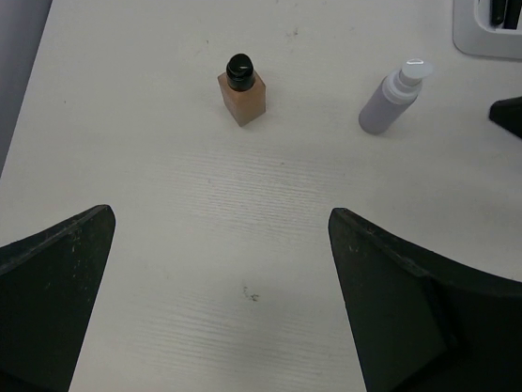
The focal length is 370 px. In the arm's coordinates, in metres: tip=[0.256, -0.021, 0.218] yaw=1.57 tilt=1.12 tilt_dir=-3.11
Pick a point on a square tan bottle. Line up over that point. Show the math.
Square tan bottle: pixel (241, 84)
Going straight down, the gripper lands at: (243, 240)
Error right in the picture ≈ 0.003 m
Error up in the picture ≈ 0.119 m
Picture right, in the arm's axes = (cos(yaw), sin(yaw)) = (cos(1.57), sin(1.57)) = (0.001, 1.000)
Picture up, in the arm's axes = (-sin(yaw), cos(yaw)) = (-1.000, 0.001)
Move = error right * picture right + error up * picture up = 0.003 * (0.001, 1.000) + 0.119 * (-1.000, 0.001) = (-0.119, 0.003) m
Goal = tip + move = (0.256, -0.021) + (-0.119, 0.003) = (0.137, -0.018) m
Length of the move = sqrt((-0.119)^2 + 0.003^2) = 0.119 m
Lined up to begin with (within 0.02 m)? 0.119 >= 0.02, so no
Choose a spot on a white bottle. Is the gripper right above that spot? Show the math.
White bottle: pixel (400, 88)
Going straight down, the gripper lands at: (243, 240)
Error right in the picture ≈ 0.124 m
Error up in the picture ≈ 0.109 m
Picture right, in the arm's axes = (cos(yaw), sin(yaw)) = (cos(1.57), sin(1.57)) = (0.001, 1.000)
Picture up, in the arm's axes = (-sin(yaw), cos(yaw)) = (-1.000, 0.001)
Move = error right * picture right + error up * picture up = 0.124 * (0.001, 1.000) + 0.109 * (-1.000, 0.001) = (-0.109, 0.124) m
Goal = tip + move = (0.256, -0.021) + (-0.109, 0.124) = (0.147, 0.103) m
Length of the move = sqrt((-0.109)^2 + 0.124^2) = 0.165 m
Lined up (within 0.02 m)? 0.165 >= 0.02, so no
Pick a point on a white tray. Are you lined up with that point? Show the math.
White tray: pixel (475, 37)
Going straight down, the gripper lands at: (243, 240)
Error right in the picture ≈ 0.224 m
Error up in the picture ≈ 0.188 m
Picture right, in the arm's axes = (cos(yaw), sin(yaw)) = (cos(1.57), sin(1.57)) = (0.001, 1.000)
Picture up, in the arm's axes = (-sin(yaw), cos(yaw)) = (-1.000, 0.001)
Move = error right * picture right + error up * picture up = 0.224 * (0.001, 1.000) + 0.188 * (-1.000, 0.001) = (-0.188, 0.224) m
Goal = tip + move = (0.256, -0.021) + (-0.188, 0.224) = (0.068, 0.203) m
Length of the move = sqrt((-0.188)^2 + 0.224^2) = 0.292 m
Lined up (within 0.02 m)? 0.292 >= 0.02, so no
